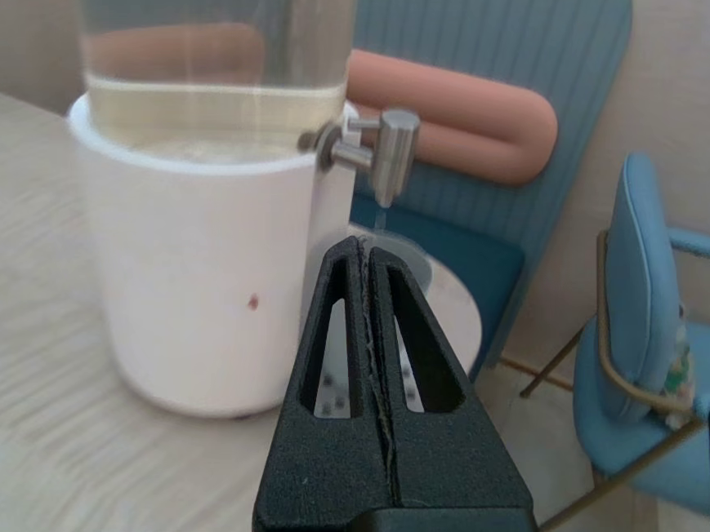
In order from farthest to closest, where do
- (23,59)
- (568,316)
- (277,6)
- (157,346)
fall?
(568,316) → (23,59) → (157,346) → (277,6)

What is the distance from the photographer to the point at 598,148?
4.080 feet

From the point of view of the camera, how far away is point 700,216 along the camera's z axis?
1.245 meters

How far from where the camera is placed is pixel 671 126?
1.170 meters

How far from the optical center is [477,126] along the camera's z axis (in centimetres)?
125.8

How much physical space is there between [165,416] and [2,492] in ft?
0.433

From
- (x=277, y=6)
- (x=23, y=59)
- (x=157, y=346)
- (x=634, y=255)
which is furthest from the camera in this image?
(x=23, y=59)

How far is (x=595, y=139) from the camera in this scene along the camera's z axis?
1234 millimetres

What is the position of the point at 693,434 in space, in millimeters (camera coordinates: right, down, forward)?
(497, 250, 817)

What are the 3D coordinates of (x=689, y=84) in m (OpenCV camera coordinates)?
(0.661, -0.361, 1.121)

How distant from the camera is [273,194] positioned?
345mm

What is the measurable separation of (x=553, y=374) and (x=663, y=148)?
690mm

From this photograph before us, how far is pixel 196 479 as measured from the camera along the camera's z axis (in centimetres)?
40.6

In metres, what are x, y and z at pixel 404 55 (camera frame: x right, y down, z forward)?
(0.113, -0.494, 1.272)

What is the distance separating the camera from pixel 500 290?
4.088ft

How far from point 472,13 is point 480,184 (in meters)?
0.394

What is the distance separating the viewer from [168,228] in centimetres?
34.2

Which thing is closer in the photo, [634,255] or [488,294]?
[634,255]

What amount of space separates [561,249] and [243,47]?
48.89 inches

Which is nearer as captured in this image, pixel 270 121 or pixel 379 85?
pixel 270 121

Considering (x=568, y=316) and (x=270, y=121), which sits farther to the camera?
(x=568, y=316)

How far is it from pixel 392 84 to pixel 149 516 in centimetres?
111.0

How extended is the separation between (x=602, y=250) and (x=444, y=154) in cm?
41.8
